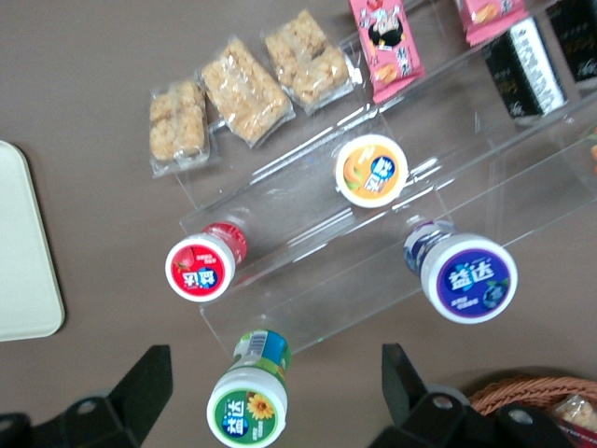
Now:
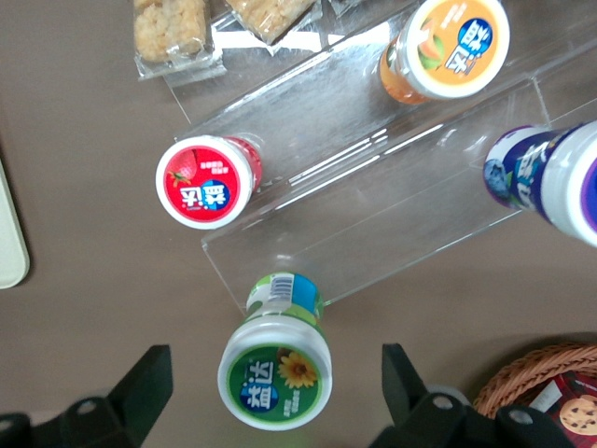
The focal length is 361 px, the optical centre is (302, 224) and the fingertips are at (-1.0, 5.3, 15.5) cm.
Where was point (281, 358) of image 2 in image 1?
[249, 398]
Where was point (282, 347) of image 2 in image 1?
[249, 391]
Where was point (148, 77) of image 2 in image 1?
[160, 174]
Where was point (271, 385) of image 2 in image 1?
[243, 418]
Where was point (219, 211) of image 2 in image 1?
[210, 288]
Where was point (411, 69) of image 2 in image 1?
[341, 189]
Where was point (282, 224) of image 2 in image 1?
[259, 292]
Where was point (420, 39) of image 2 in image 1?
[344, 170]
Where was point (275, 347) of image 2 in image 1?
[244, 391]
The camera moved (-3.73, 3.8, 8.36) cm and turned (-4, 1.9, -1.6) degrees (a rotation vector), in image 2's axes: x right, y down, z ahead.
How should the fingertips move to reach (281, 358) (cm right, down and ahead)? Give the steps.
In image 1: (249, 398)
Lens distortion: small
With the camera's turn undone = (249, 398) rotated by (4, -1.9, 1.6) degrees = (234, 367)
Shift in x = 234 - 281 = -47 px
Pixels from centre = 234 - 302 = -68 px
Depth = (focal length · move right - pixels from centre · move ahead) / shift = (361 · (-3.73) - (-68) · 8.36) / (-47) = (-1346.53 - (-568.48)) / (-47) = -778.05 / (-47) = 16.6 cm
Right of the camera = (x - centre x) · depth / focal length = (281 - 302) · 16.6 / 361 = -1.0 cm
Down from the camera = (y - centre y) · depth / focal length = (358 - 224) · 16.6 / 361 = 6.2 cm
Offset = (right, down, depth) - fingertips = (-1.0, 6.2, 16.6) - (-1.0, 5.3, 15.5) = (0.0, 0.9, 1.1) cm
Is that point where the fingertips would close? maybe
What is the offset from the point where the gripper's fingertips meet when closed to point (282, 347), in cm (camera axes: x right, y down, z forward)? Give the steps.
In image 1: (249, 391)
Lens distortion: small
With the camera's turn undone = (249, 391) rotated by (4, -1.9, 1.6) degrees = (234, 360)
Shift in x = 234 - 282 = -48 px
Pixels from centre = 234 - 302 = -68 px
Depth = (focal length · move right - pixels from centre · move ahead) / shift = (361 · (-3.73) - (-68) · 8.36) / (-48) = (-1346.53 - (-568.48)) / (-48) = -778.05 / (-48) = 16.2 cm
Right of the camera = (x - centre x) · depth / focal length = (282 - 302) · 16.2 / 361 = -0.9 cm
Down from the camera = (y - centre y) · depth / focal length = (347 - 224) · 16.2 / 361 = 5.5 cm
Offset = (right, down, depth) - fingertips = (-0.9, 5.5, 16.2) - (-1.0, 5.3, 15.5) = (0.1, 0.2, 0.7) cm
Is that point where the fingertips would close? maybe
